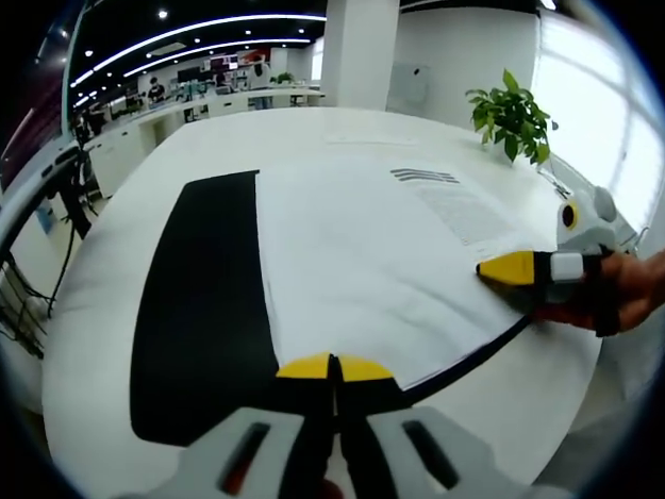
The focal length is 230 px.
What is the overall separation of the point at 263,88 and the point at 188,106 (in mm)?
2358

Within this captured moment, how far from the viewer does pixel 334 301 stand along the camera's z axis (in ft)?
0.489

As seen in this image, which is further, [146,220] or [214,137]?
[214,137]

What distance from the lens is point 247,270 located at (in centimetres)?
16.6

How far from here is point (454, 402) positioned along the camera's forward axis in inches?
3.93

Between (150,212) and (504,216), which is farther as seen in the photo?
(504,216)

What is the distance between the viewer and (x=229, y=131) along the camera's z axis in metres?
0.509

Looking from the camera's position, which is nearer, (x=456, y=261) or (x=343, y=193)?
(x=456, y=261)

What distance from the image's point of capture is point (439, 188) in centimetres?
29.2

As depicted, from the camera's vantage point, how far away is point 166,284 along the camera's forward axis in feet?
0.478

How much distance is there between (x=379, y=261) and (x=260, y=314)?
101 mm

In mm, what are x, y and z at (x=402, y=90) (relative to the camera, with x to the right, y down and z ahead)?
(1067, -2419, 2670)

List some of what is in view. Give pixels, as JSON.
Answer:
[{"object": "potted plant", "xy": [512, 113]}]

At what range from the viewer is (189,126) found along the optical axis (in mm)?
649

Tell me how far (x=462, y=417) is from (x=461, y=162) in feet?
1.798

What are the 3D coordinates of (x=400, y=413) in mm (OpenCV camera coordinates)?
(22, 52, 55)

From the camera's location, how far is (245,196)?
24.8 centimetres

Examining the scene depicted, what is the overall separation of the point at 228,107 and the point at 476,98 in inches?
80.21
